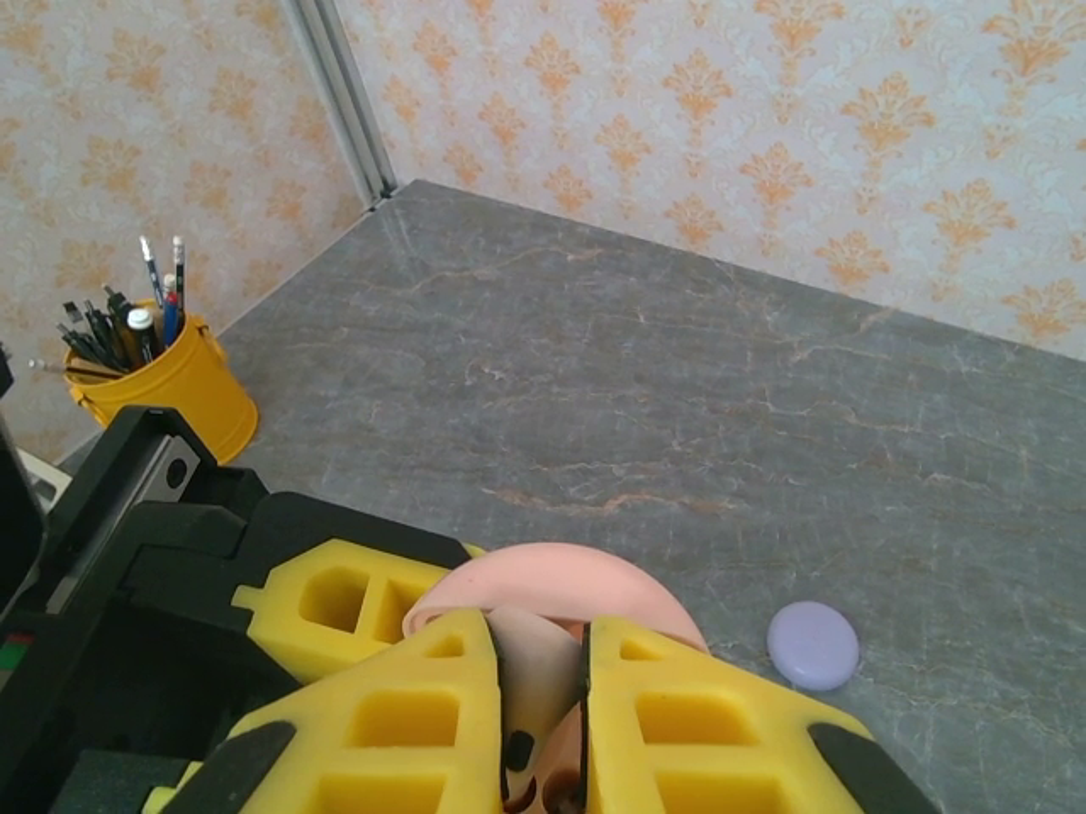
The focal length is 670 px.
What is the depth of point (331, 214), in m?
0.824
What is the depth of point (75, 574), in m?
0.114
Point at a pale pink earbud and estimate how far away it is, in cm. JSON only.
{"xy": [547, 665], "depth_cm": 9.0}
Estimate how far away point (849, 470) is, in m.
0.461
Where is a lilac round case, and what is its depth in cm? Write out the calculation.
Position in the image: (813, 645)
Edges: (767, 646), (859, 646)
Size in the image = 859 − 767 = 92 px
Physical size ≈ 5.0 cm
Depth = focal length × physical size ÷ size in the image = 670 × 5.0 ÷ 92 = 36.4 cm
